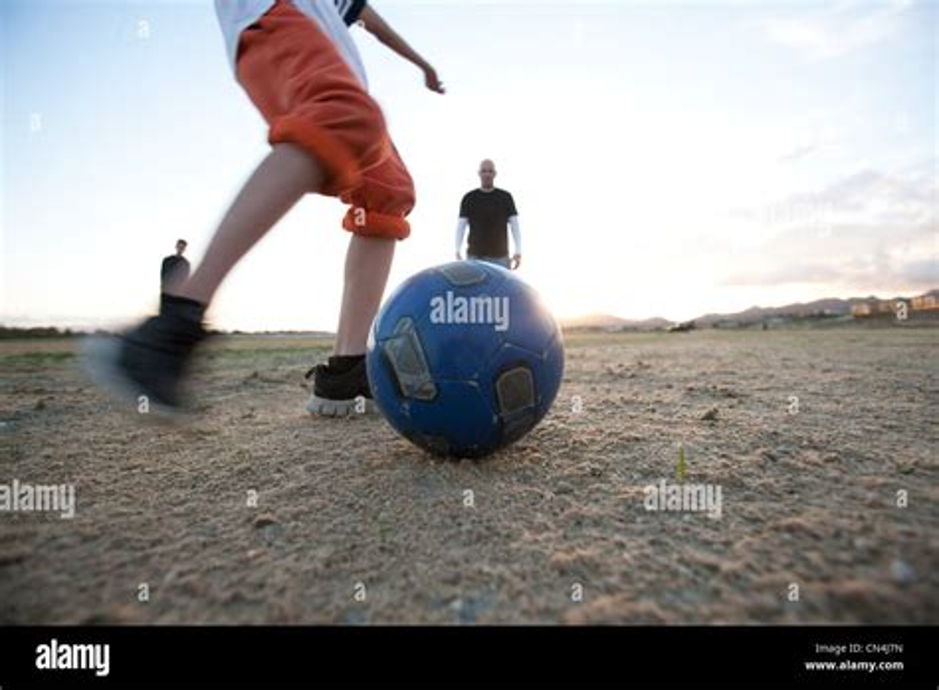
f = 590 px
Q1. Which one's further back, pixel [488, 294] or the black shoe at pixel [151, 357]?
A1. Of pixel [488, 294] and the black shoe at pixel [151, 357], the more remote from the camera is pixel [488, 294].

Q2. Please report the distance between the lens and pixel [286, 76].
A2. Pixel [286, 76] sits 103 centimetres from the camera.

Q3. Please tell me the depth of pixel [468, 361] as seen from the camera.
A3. The distance from the camera to pixel [468, 361] is 106 centimetres.

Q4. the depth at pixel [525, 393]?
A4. In camera coordinates, pixel [525, 393] has a depth of 111 centimetres.

